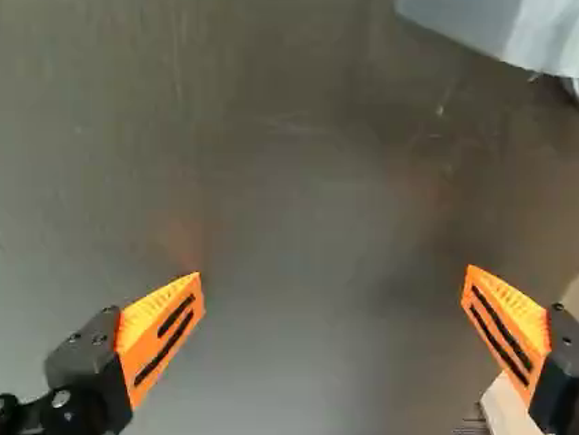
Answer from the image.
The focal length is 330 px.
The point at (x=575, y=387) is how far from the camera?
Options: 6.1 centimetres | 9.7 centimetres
9.7 centimetres

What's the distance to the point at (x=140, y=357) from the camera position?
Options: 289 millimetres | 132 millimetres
132 millimetres

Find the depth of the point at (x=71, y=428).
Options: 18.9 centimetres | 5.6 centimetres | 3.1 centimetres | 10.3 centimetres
10.3 centimetres

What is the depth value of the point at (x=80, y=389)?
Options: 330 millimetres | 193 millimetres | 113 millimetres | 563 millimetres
113 millimetres

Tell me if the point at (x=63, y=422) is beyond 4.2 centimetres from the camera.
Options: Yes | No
Yes

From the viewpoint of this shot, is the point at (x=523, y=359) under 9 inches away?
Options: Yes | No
Yes

